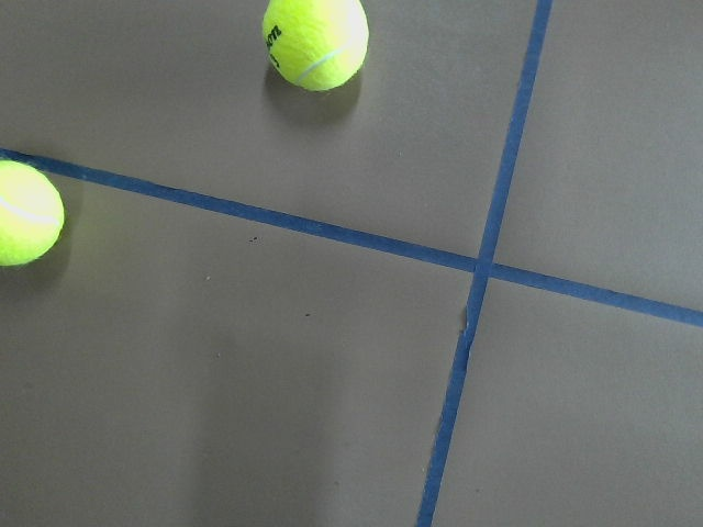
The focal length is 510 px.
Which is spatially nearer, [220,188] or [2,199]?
[2,199]

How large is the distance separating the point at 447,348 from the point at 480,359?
0.02m

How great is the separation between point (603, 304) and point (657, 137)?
0.12m

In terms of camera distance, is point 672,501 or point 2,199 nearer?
point 2,199

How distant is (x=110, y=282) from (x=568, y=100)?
0.35 metres

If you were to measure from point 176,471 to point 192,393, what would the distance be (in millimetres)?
54

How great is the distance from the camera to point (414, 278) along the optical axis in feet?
1.16

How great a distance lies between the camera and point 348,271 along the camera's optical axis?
35.4 centimetres

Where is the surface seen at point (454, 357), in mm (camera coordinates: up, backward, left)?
(-66, -348, -69)

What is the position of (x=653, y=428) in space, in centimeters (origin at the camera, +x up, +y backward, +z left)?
(-11.3, -34.1, -20.2)

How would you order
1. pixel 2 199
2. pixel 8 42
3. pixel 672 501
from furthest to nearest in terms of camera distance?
1. pixel 8 42
2. pixel 672 501
3. pixel 2 199

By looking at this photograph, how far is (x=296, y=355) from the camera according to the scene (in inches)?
13.86

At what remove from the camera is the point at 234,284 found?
1.169 feet

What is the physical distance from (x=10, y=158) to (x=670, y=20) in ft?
1.58

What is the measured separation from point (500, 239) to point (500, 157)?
58mm

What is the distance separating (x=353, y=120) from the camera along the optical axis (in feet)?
1.18

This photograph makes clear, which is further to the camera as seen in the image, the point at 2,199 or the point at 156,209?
the point at 156,209

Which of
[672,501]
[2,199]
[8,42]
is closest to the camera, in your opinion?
[2,199]

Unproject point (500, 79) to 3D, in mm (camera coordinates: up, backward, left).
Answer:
(128, -357, -104)

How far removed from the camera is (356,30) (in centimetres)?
30.5

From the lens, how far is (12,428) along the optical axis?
0.36 meters

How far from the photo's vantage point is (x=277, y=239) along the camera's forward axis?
0.36 meters

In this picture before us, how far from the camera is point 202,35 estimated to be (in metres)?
0.37
